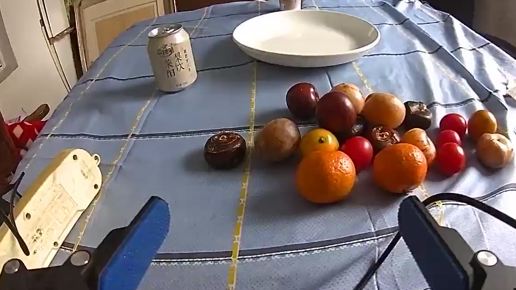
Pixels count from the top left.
For a two-finger grasp, how wide is the brown round fruit located at (278, 140)? Round it.
~4 centimeters.
If you measured from the camera, would the drink can located at (169, 44) or the white oval plate located at (288, 38) be closer?
The drink can.
The brown round fruit located at (278, 140) from the drink can located at (169, 44), distance? Round it.
~22 centimeters.
